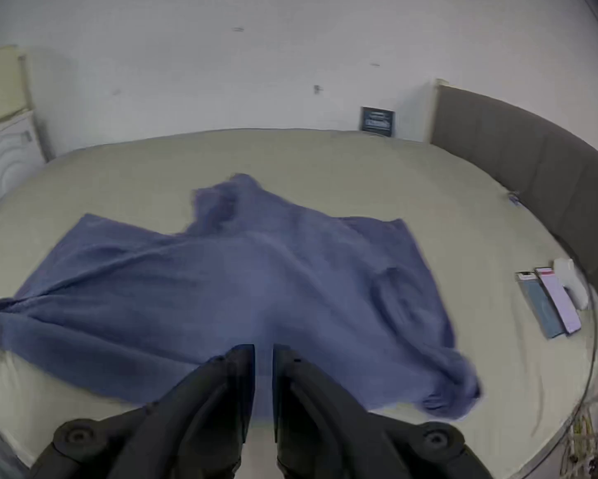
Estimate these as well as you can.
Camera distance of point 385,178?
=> Approx. 0.538m
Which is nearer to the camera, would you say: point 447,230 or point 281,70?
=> Point 447,230
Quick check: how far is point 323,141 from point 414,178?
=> Approx. 0.357m
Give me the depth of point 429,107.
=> Approx. 0.957m
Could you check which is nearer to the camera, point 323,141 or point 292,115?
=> Point 323,141
